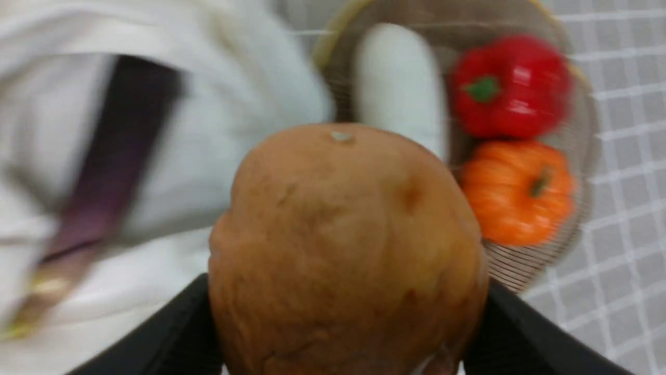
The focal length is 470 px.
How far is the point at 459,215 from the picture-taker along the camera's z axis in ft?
0.314

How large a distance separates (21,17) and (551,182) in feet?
1.067

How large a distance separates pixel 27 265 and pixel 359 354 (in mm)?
213

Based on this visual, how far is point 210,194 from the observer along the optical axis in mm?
292

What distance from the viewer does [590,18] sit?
47.8 centimetres

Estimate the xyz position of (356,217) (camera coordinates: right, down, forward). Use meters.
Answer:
(0.004, 0.004, 0.083)

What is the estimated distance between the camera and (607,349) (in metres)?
0.411

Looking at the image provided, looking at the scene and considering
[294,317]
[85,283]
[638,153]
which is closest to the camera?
[294,317]

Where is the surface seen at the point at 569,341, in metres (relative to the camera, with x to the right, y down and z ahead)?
(0.042, 0.026, 0.084)

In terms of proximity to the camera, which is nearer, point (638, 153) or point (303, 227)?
point (303, 227)

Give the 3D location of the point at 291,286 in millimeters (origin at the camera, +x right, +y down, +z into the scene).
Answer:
(-8, 16, 81)

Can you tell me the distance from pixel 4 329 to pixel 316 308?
0.657ft

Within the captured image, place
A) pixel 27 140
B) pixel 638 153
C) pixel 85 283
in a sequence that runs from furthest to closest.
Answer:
pixel 638 153 → pixel 27 140 → pixel 85 283

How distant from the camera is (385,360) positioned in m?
0.083

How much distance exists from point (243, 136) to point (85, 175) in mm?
89

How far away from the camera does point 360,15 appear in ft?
1.031

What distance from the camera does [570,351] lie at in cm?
8.1

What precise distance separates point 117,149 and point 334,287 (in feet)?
0.672

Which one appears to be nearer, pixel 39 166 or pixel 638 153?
pixel 39 166

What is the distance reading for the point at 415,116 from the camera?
305 millimetres

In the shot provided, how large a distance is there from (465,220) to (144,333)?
6.6 cm

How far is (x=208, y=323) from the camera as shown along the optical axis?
10.2 centimetres
